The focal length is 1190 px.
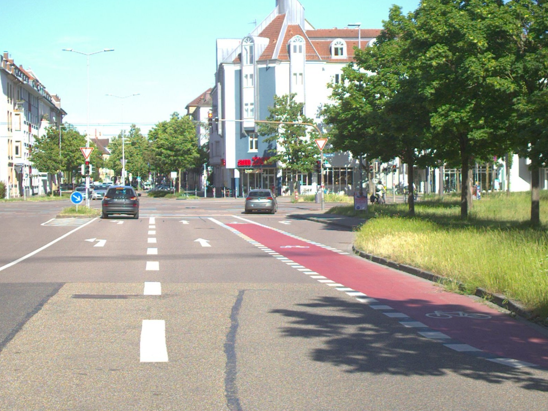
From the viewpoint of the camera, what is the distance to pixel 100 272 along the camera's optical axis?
21458 mm

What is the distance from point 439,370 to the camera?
10.2 m

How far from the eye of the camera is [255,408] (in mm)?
8312

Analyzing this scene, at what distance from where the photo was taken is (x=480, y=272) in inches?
734

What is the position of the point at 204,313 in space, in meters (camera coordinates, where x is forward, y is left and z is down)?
(14.52, 0.85, 1.32)

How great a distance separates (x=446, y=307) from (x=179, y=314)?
142 inches

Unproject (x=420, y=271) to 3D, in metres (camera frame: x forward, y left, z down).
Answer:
(22.49, -2.75, 1.24)

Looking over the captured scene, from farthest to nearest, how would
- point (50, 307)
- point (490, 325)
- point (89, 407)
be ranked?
point (50, 307) > point (490, 325) > point (89, 407)

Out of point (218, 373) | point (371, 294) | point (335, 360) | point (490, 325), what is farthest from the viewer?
point (371, 294)

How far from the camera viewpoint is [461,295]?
17435 mm

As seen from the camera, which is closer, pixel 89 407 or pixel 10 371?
pixel 89 407

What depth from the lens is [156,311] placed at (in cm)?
1468

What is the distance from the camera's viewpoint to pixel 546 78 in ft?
113

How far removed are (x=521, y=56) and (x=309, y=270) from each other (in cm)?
1550

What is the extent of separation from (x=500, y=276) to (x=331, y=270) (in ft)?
19.2

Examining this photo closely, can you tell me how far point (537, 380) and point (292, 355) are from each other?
2337 mm

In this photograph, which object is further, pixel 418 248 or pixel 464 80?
pixel 464 80

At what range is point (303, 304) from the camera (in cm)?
1566

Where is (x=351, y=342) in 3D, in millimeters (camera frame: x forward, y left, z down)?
(11936, -778, 1367)

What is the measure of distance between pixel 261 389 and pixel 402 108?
35511mm

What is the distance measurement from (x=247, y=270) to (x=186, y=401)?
1375 centimetres

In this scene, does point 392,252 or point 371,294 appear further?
point 392,252

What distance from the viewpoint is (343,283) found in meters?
19.7
